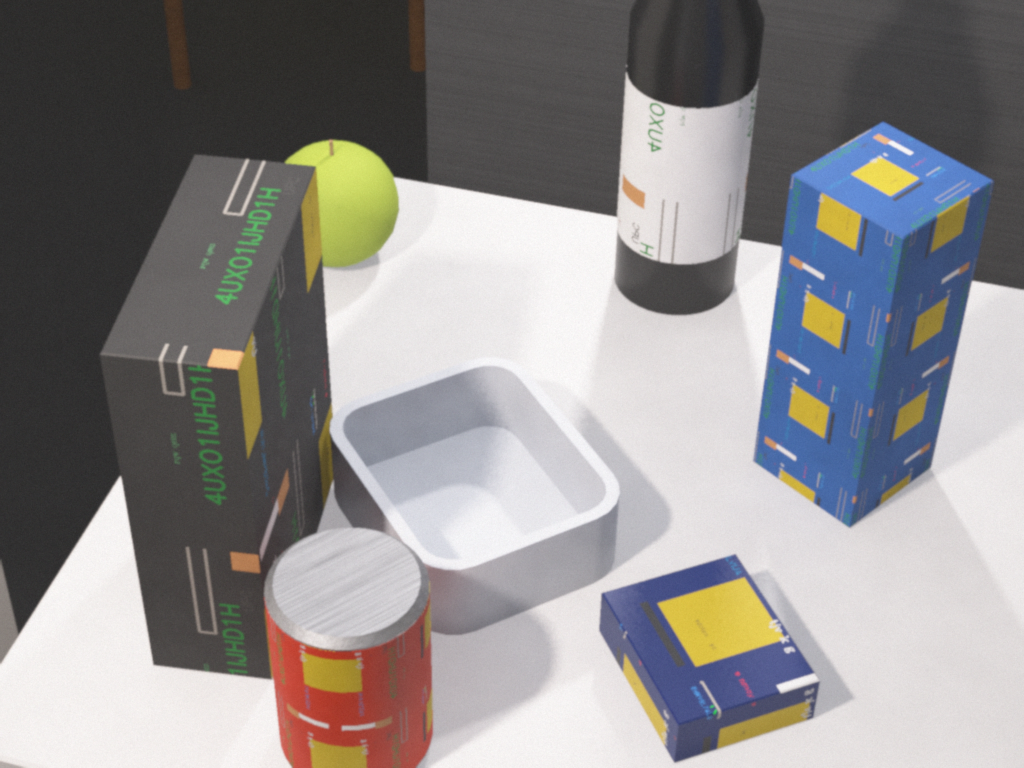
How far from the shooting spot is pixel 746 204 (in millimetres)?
1530

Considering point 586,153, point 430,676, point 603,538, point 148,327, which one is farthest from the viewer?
point 586,153

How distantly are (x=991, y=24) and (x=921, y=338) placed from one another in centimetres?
48.4

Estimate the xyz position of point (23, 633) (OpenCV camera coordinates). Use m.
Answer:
(-0.249, 0.127, 0.967)

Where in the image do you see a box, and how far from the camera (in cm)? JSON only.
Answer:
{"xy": [867, 318], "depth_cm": 94.4}

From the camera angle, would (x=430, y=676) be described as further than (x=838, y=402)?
No

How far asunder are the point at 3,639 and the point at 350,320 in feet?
2.38

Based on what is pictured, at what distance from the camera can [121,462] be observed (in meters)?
0.86

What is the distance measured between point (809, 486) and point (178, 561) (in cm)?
35.2

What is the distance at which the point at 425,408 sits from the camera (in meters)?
1.05

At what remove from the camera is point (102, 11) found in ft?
10.52

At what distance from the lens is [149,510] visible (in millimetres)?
876

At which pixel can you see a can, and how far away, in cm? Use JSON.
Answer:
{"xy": [351, 651], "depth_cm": 82.4}

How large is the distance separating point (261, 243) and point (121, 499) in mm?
231

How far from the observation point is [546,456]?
1.05 meters

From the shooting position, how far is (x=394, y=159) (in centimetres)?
289.0

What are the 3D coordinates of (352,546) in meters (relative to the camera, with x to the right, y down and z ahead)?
(-0.073, 0.074, 0.864)

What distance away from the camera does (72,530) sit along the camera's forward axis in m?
2.29

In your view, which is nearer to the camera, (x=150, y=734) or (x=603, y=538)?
(x=150, y=734)
